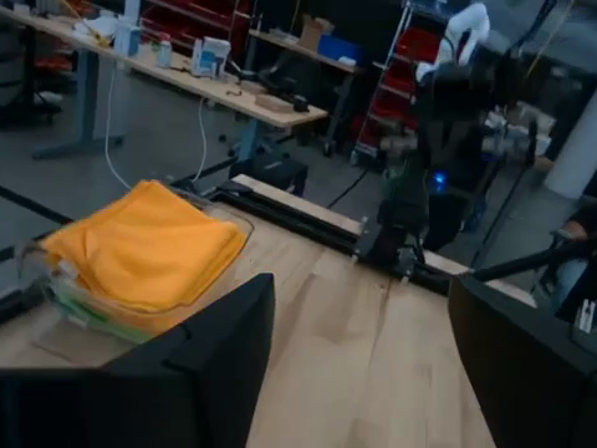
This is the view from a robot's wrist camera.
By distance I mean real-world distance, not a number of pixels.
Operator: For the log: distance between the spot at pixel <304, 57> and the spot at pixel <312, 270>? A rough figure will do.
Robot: Roughly 400 centimeters.
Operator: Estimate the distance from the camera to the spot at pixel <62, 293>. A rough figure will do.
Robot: Roughly 44 centimeters.
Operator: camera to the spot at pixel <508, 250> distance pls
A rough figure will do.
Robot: Roughly 311 centimeters.
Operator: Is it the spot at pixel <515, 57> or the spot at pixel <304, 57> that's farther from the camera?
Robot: The spot at pixel <304, 57>.
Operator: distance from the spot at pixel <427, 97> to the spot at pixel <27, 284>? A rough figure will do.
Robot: Roughly 50 centimeters.
